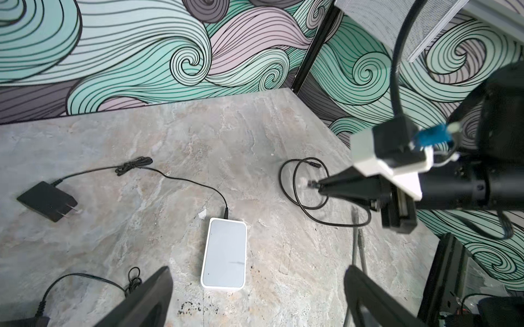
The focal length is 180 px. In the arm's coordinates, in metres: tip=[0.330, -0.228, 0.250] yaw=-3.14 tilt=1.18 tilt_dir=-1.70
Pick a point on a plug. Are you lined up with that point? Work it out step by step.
Plug: at (48, 200)
Where the gripper would land if it went straight down: (205, 312)
Gap right in the image ≈ -0.249 m
Gap up in the image ≈ 0.120 m
Image right, in the arm's axes = (cos(yaw), sin(yaw)) = (cos(-3.14), sin(-3.14)) = (-1.000, -0.002)
Image up, in the arm's axes = (-sin(yaw), cos(yaw)) = (0.002, -1.000)
Move = gap right × image right + gap up × image up = -0.249 × (-1.000, -0.002) + 0.120 × (0.002, -1.000) = (0.249, -0.120) m
New position = tip + move = (0.330, -0.228) + (0.249, -0.120) = (0.579, -0.348) m
Distance to move = √(0.249² + (-0.120)²) = 0.276 m
Lined up (within 0.02 m)? 0.276 ≥ 0.02, so no
